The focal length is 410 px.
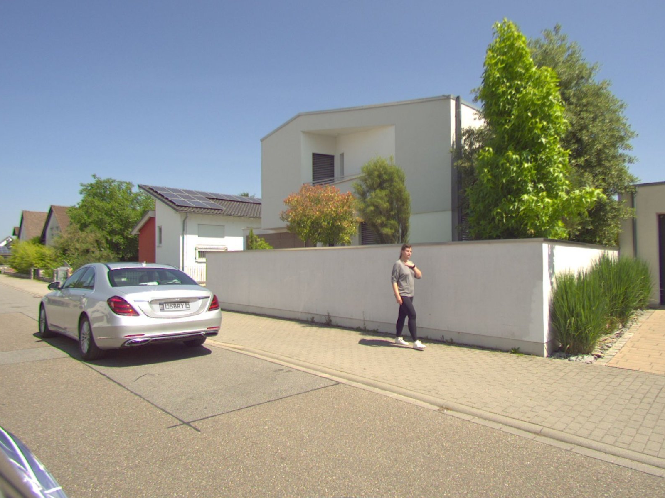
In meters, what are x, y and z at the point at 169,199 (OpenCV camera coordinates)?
(-10.16, -2.99, 26.30)

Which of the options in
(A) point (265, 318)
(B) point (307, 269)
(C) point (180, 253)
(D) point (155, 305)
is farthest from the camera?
(C) point (180, 253)

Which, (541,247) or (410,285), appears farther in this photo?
(410,285)

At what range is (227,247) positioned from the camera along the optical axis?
87.0 feet

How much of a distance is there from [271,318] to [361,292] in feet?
11.1

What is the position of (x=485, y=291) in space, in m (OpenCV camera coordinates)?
(2.54, 0.68, 6.79)

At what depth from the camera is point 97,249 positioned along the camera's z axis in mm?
35480

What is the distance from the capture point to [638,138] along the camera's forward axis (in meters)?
9.33

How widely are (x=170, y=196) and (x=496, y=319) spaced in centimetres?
2440

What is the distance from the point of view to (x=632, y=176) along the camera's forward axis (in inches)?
355

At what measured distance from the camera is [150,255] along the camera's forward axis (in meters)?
28.9

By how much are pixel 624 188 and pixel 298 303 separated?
801 cm

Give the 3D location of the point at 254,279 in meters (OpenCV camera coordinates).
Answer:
(-2.15, 0.82, 11.63)

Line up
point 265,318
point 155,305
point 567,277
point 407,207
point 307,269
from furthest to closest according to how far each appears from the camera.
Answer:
1. point 265,318
2. point 307,269
3. point 407,207
4. point 567,277
5. point 155,305

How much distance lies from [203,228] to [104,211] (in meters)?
22.5

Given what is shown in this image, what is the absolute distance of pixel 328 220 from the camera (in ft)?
39.2

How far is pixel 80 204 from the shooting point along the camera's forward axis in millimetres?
42190

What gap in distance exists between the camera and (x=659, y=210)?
974 cm

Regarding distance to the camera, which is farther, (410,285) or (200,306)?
(410,285)

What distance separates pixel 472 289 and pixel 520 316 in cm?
90

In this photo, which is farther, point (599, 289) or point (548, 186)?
point (548, 186)

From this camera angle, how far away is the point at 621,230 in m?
9.02

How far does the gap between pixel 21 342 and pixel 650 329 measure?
1224 cm
